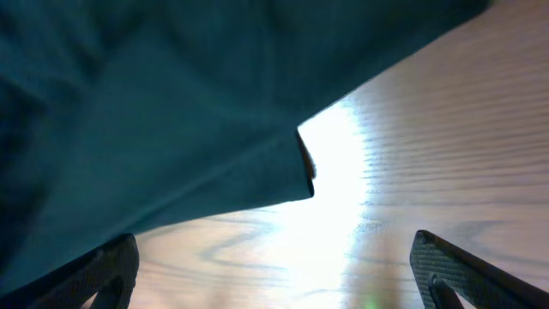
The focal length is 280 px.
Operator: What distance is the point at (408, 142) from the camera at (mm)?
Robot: 180mm
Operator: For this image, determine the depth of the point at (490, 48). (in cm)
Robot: 14cm
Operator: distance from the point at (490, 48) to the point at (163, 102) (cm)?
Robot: 20cm
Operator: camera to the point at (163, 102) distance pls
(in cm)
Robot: 20cm
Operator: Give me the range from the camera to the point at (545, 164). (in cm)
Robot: 17cm
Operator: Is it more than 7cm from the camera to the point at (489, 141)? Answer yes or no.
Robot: yes
